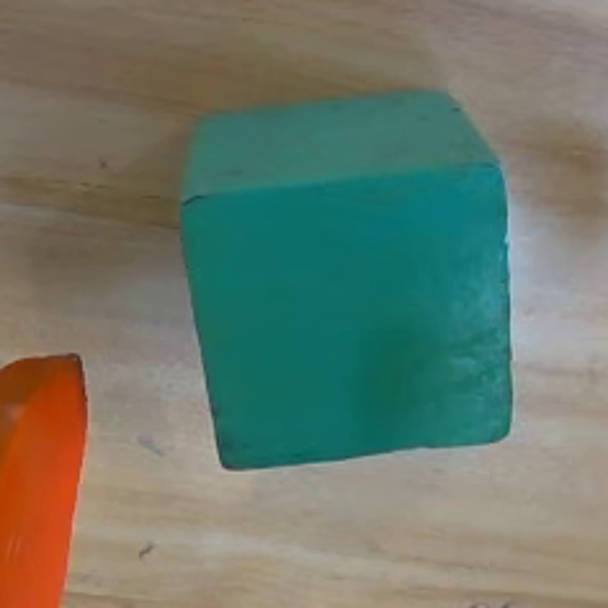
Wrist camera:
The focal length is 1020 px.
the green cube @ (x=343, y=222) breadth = 4.0 centimeters.
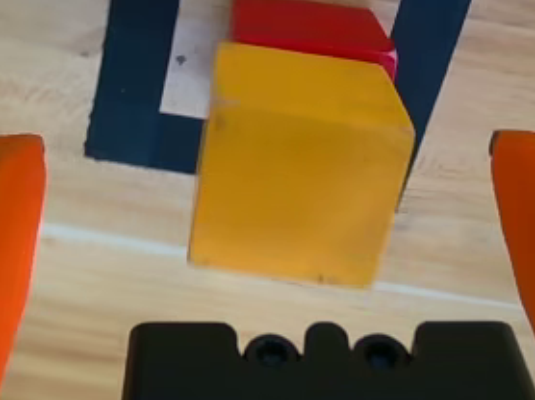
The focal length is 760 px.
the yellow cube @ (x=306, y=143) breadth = 4.1 centimeters.
